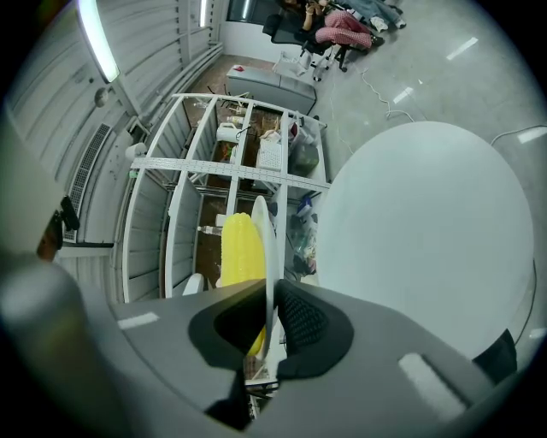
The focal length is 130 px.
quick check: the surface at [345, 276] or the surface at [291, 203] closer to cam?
The surface at [345, 276]

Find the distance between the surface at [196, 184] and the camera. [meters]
About 1.43 metres

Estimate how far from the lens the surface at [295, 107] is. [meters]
About 1.81 metres

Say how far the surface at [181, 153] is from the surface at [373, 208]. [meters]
About 2.03 metres

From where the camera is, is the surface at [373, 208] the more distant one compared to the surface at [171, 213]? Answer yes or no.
No

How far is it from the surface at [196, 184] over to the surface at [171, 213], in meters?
About 0.76 metres

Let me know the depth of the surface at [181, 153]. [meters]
About 1.40 metres

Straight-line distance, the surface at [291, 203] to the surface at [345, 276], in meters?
About 1.46 metres

